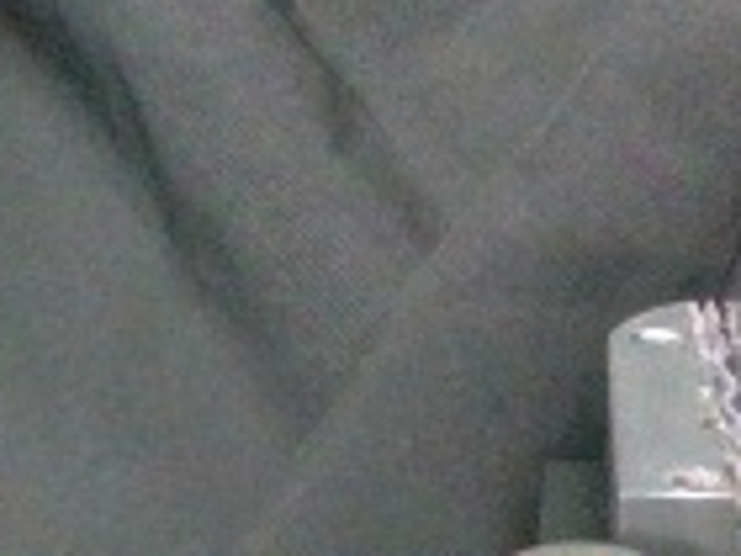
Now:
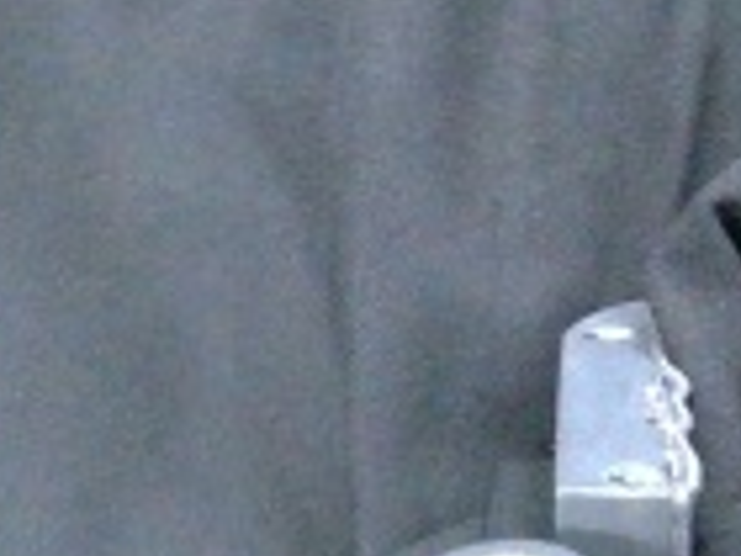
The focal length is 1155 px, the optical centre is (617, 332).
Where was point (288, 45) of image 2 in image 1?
out of view
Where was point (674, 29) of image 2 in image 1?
out of view
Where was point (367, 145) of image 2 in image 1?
out of view
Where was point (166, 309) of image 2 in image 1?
out of view
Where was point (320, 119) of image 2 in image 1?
out of view
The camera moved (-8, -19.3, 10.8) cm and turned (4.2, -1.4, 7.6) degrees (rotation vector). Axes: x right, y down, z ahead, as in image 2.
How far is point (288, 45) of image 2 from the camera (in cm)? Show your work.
In image 1: out of view, so can't triangulate
Depth by eye ≈ 14.4 cm
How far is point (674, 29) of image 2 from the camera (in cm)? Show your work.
In image 1: out of view, so can't triangulate
Depth by eye ≈ 14.5 cm
